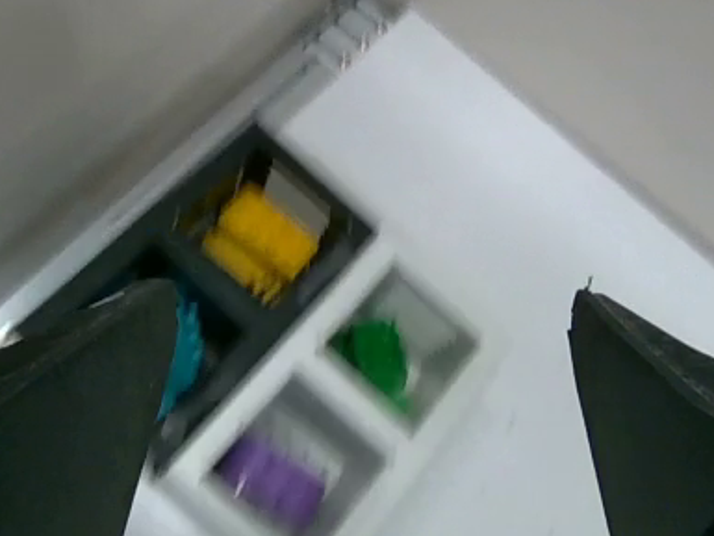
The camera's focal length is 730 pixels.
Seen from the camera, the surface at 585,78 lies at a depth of 623 millimetres.
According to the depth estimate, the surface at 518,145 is 670 millimetres from the camera.
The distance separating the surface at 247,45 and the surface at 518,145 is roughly 262 millimetres.
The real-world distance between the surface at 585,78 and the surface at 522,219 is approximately 136 millimetres.
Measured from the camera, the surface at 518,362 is 598 millimetres away.
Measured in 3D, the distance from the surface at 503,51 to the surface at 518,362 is 287 millimetres.
